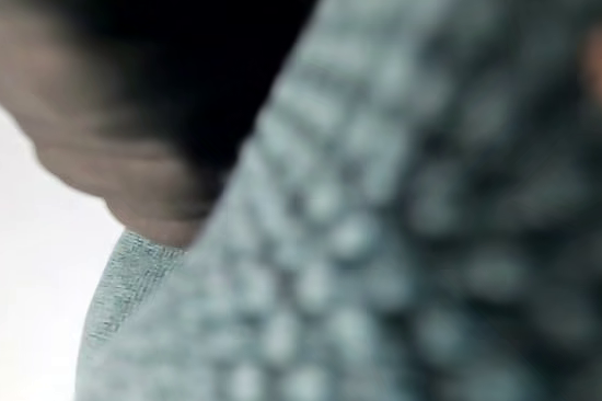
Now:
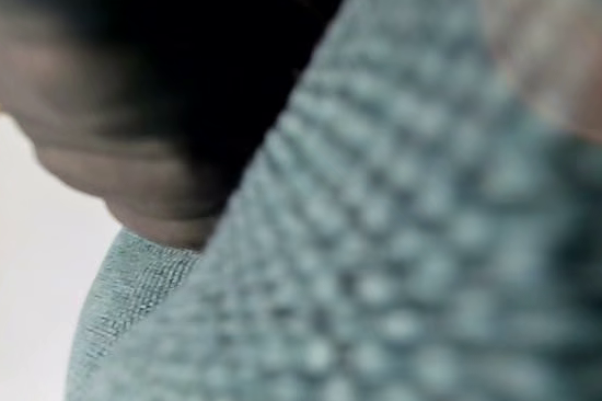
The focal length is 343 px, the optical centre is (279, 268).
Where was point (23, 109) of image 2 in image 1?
on the gripper
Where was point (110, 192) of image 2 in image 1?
on the gripper
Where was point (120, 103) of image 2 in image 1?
on the gripper
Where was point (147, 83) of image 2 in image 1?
on the gripper
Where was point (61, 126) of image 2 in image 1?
on the gripper
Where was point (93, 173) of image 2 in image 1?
on the gripper
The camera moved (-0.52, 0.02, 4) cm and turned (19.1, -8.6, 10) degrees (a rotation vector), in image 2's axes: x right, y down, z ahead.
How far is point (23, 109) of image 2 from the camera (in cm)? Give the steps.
Same point in image 1: it moves with the camera, so can't triangulate
Depth ≈ 7.2 cm
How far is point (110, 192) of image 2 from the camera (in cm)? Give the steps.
Same point in image 1: it moves with the camera, so can't triangulate
Depth ≈ 8.2 cm
